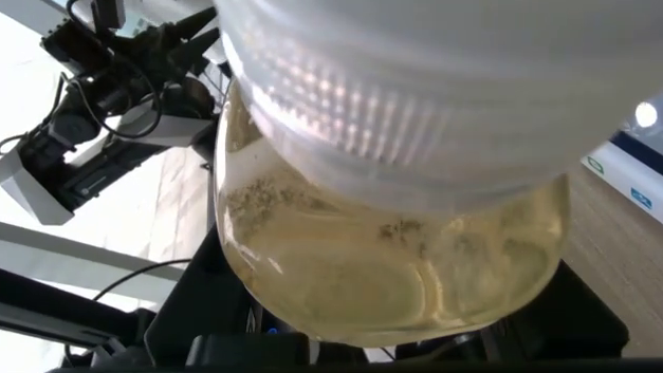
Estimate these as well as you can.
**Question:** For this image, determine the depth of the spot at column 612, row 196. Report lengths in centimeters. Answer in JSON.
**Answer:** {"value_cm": 31.7}

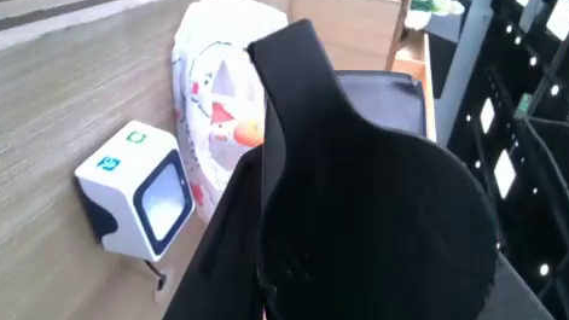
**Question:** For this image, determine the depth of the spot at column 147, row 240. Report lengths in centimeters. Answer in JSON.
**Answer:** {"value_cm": 39.3}

